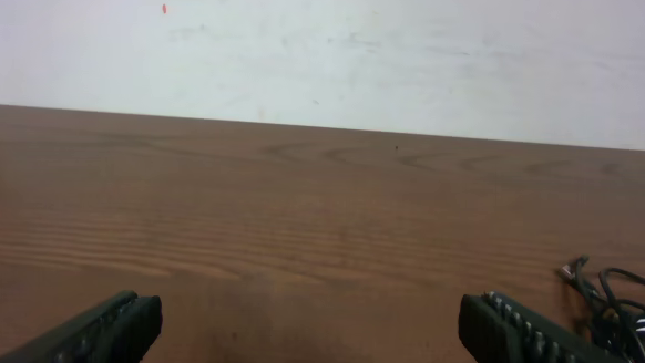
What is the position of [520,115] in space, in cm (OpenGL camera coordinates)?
(33.6, 11.2, -61.8)

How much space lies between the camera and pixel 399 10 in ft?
1.72

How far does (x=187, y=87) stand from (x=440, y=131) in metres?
0.43

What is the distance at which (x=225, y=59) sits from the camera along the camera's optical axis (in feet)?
1.85

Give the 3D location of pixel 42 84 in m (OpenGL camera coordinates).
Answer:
(-0.463, 0.160, -0.579)

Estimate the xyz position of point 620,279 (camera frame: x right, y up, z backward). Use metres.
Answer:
(0.290, -0.096, -0.353)

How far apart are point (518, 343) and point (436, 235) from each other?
324 mm

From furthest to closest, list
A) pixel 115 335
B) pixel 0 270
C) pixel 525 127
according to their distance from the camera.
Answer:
pixel 525 127 > pixel 0 270 > pixel 115 335

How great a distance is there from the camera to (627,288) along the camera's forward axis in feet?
1.13

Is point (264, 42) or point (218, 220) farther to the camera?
point (264, 42)

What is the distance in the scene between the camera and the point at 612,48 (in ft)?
1.87

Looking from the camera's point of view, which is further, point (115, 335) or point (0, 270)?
point (0, 270)

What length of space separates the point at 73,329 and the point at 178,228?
1.035ft

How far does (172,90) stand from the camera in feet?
1.94

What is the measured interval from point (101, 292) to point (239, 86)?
1.269 ft

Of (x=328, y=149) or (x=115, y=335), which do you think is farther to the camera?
(x=328, y=149)

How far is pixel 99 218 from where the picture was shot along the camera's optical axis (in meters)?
0.37

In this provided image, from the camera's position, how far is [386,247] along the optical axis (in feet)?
1.21

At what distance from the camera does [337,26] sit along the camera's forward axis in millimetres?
533

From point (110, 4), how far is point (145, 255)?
1.364 feet

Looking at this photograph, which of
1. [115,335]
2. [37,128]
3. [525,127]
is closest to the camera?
[115,335]

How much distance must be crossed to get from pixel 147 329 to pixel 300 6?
1.697 ft

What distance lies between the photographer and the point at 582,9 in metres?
0.54
